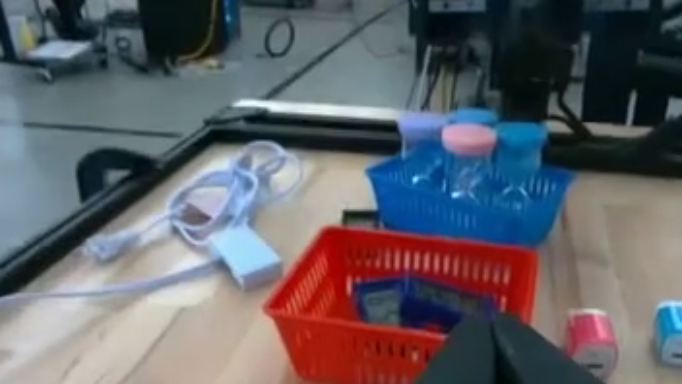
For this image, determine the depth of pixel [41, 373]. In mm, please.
about 414 millimeters
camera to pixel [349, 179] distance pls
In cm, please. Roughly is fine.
about 68 centimeters
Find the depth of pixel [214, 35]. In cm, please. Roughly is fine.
about 481 centimeters
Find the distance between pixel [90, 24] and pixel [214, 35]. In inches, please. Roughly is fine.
about 32 inches
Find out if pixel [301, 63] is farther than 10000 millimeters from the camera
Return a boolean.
false
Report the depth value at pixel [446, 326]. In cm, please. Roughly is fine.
about 38 centimeters
